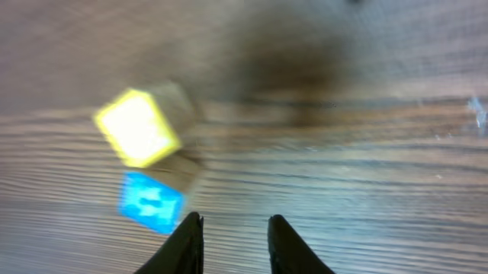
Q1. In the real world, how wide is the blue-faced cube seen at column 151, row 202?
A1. roughly 3.3 cm

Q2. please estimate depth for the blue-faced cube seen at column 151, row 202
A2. Depth: 12.8 cm.

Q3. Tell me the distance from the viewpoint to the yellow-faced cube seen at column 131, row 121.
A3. About 11.5 cm.

